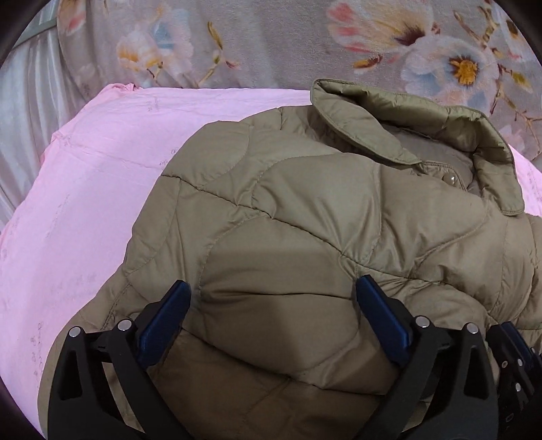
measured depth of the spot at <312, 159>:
13.7 cm.
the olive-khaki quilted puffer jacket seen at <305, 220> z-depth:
11.7 cm.
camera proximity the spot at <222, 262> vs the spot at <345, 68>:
The spot at <222, 262>.
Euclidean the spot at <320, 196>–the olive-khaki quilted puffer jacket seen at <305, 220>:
1.7 cm.
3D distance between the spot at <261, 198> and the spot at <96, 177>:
27.3 cm.
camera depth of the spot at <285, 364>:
7.9 cm.
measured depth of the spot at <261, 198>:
12.9 cm.
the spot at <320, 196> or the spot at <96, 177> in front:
The spot at <320, 196>.
